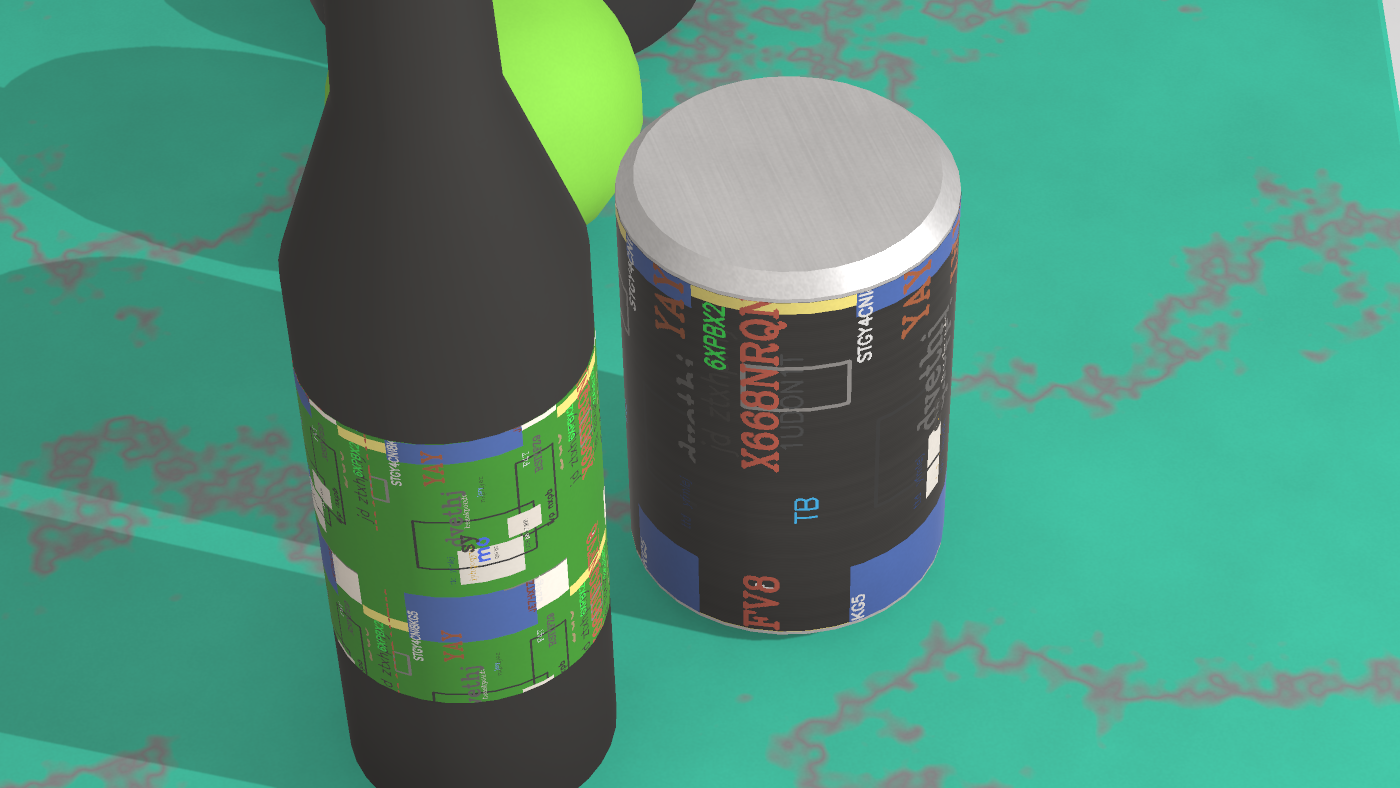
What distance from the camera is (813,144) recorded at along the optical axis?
64.1 cm

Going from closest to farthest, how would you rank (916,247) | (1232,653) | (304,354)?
(304,354)
(916,247)
(1232,653)

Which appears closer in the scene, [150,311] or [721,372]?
[721,372]

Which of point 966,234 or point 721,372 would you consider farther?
point 966,234

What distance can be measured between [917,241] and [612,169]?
0.154 metres

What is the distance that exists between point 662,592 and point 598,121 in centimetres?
12.5

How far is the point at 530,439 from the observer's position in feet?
1.891

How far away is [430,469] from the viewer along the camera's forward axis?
0.574 meters

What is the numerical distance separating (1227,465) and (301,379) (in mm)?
252

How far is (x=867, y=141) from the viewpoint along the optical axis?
642 mm

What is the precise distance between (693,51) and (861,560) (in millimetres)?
228

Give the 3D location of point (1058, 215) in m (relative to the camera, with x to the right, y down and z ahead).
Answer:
(0.095, -0.047, 0.793)

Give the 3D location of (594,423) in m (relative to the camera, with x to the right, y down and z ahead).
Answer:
(-0.021, 0.006, 0.598)

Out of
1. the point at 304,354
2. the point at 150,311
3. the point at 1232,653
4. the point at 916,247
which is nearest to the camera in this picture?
the point at 304,354

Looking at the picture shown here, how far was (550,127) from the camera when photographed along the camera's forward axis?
0.736m

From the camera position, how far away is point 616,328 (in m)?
0.764

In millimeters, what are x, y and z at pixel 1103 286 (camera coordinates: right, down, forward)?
(104, -28, 772)

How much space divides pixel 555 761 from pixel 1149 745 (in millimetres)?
132

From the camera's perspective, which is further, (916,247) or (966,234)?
(966,234)

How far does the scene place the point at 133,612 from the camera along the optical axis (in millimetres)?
695

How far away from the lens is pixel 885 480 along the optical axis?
656mm

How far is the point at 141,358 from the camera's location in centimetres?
75.9
